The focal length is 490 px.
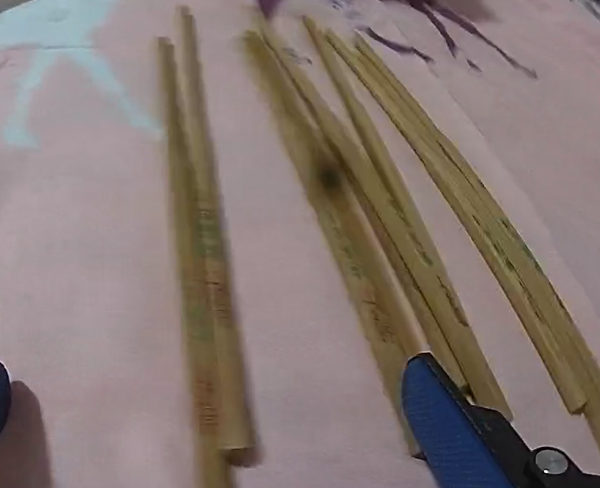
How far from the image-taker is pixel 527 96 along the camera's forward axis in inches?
9.96

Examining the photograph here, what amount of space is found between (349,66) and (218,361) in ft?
0.54

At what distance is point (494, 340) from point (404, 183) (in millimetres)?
68

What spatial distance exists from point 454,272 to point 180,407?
10.0cm

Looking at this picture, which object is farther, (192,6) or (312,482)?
(192,6)

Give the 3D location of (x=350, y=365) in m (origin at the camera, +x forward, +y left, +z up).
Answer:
(0.132, -0.015, -0.034)

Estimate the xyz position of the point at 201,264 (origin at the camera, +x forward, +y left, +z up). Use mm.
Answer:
(141, 29, -6)

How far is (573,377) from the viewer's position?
14.5cm

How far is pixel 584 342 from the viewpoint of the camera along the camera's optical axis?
155 mm

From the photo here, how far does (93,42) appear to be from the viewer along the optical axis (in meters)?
0.20

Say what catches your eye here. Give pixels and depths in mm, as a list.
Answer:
- wooden chopsticks (207, 255): 143 mm

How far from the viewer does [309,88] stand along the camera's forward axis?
0.21 m

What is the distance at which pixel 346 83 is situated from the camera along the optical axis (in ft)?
0.71

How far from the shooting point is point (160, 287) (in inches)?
5.23

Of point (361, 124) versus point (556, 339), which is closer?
point (556, 339)

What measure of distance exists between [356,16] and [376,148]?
115 millimetres

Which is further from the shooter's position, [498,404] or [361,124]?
[361,124]

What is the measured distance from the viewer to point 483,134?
0.22 meters
